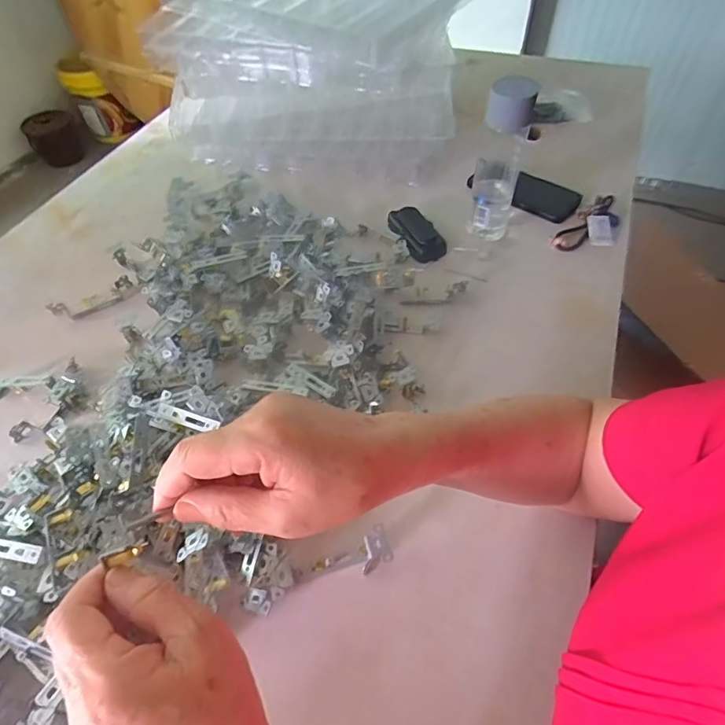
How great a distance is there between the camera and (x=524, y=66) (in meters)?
1.070

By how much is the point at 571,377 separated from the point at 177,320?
480mm

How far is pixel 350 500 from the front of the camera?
0.845 feet

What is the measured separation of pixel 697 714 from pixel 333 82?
80.2cm

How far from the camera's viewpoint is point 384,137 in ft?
2.462

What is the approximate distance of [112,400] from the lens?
1.668 feet

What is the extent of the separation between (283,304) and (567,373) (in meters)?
0.350

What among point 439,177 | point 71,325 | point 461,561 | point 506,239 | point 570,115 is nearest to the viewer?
point 461,561

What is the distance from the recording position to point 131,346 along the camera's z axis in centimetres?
58.2

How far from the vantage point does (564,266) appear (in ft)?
2.143

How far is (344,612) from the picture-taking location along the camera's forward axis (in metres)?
0.406

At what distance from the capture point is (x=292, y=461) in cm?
24.7

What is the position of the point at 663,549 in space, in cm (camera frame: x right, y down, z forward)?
(17.4, 10.8, 27.3)

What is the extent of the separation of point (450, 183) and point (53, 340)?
2.141ft

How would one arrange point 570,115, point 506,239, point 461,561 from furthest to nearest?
point 570,115 > point 506,239 > point 461,561

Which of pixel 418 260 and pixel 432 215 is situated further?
pixel 432 215

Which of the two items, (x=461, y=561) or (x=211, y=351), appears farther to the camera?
(x=211, y=351)

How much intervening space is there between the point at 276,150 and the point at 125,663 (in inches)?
29.31

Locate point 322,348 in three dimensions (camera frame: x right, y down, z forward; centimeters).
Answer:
(-4.9, -1.7, 58.2)

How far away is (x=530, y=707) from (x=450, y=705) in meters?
0.061

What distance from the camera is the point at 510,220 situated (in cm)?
72.0

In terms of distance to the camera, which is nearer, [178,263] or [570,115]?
[178,263]

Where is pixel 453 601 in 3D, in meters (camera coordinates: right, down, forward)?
(0.079, 0.209, 0.411)
